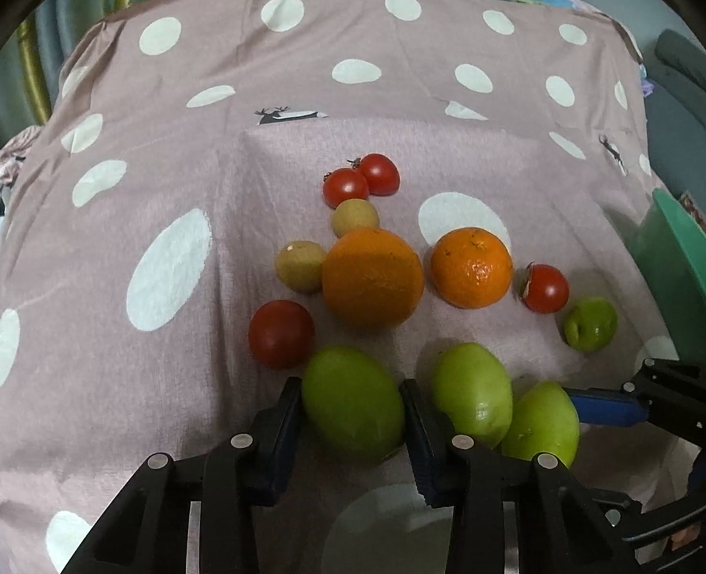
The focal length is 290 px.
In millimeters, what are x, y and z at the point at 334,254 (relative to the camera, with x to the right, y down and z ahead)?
(-8, -13, 120)

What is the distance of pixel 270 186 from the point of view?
17.2cm

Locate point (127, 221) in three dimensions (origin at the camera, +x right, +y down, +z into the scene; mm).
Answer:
(-160, -50, 159)

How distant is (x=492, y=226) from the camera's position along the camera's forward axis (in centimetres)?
18.8

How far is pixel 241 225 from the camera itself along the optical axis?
14.0cm

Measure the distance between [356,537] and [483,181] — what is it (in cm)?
24.6

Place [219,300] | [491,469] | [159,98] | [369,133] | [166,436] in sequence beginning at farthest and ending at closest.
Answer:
[159,98], [369,133], [219,300], [166,436], [491,469]

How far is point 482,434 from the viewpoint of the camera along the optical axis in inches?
3.54

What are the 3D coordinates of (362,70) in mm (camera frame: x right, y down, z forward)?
(13, -307, 329)

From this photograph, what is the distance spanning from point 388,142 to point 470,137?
76 mm

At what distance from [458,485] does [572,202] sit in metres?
0.234

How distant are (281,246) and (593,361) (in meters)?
0.201

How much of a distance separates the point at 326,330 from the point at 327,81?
348 mm

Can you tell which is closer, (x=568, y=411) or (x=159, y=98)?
(x=568, y=411)

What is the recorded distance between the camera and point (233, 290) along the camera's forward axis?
0.119m

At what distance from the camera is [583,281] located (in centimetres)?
15.7

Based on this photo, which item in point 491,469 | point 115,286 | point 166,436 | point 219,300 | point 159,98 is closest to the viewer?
point 491,469

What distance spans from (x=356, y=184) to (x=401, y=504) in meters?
0.170

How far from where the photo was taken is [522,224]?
189 mm

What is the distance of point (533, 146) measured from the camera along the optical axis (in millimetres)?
220

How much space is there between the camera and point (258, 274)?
13.8cm

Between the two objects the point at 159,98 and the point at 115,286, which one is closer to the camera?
the point at 115,286

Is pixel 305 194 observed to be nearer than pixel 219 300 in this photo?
No
